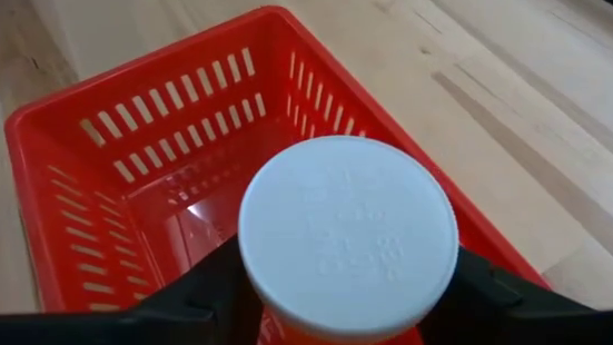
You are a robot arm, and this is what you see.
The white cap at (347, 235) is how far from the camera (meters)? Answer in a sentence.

The estimated depth of the white cap at (347, 235) from the camera is 0.071 m.

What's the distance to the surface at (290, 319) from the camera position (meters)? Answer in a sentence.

Seen from the camera, the surface at (290, 319) lies at a depth of 0.064 m.

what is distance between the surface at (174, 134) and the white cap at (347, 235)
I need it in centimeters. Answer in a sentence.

In the real scene, the surface at (174, 134) and the white cap at (347, 235) are separated by 11.7 cm, point to point.

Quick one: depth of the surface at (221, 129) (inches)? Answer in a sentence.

Seen from the camera, the surface at (221, 129) lies at a depth of 6.8 in.

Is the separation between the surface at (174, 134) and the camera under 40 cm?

Yes

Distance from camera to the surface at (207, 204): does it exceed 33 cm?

No

